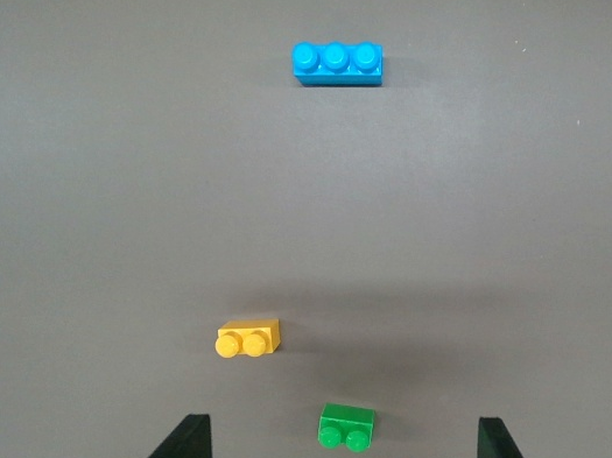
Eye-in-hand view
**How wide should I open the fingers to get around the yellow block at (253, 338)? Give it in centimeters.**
About 4.0 cm across.

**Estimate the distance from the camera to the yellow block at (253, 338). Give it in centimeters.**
The camera is 50.3 cm from the yellow block at (253, 338).

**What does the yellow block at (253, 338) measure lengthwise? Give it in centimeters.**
Roughly 7.0 cm at its longest.

